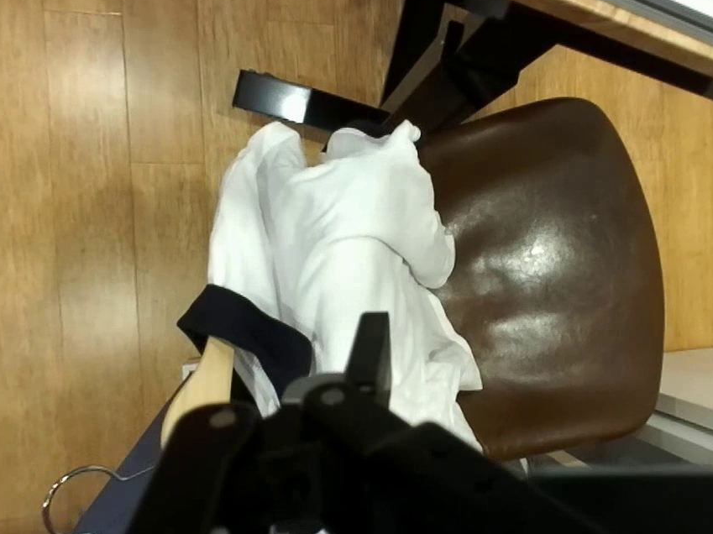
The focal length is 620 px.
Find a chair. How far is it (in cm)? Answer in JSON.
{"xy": [560, 272], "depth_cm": 97.3}
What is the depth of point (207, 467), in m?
0.095
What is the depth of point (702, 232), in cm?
161.0
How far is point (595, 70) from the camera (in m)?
1.519
